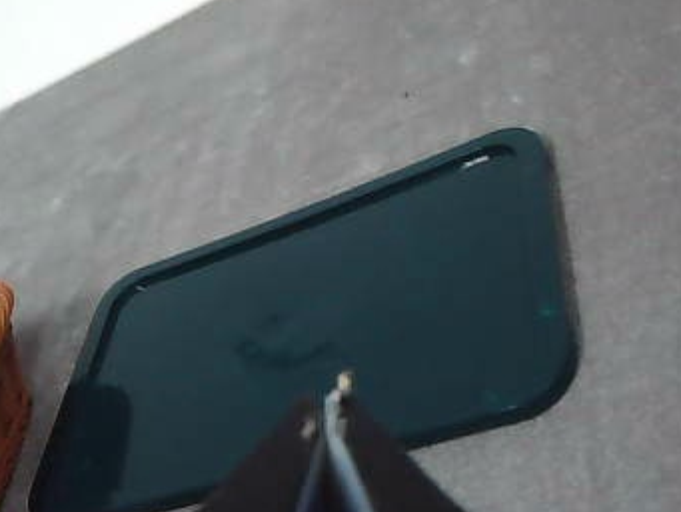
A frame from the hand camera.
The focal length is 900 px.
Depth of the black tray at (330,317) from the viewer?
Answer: approximately 41.1 cm
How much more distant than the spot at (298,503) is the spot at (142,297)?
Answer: approximately 41.3 cm
